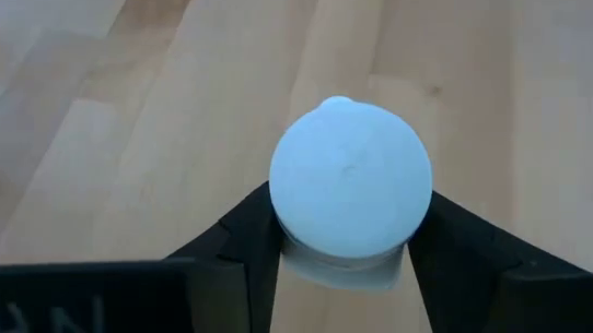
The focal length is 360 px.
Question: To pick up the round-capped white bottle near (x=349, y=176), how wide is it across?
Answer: 37 mm

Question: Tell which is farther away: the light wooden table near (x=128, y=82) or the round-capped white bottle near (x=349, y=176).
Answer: the light wooden table

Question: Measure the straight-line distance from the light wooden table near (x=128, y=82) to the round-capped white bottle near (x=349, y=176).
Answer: 211 mm

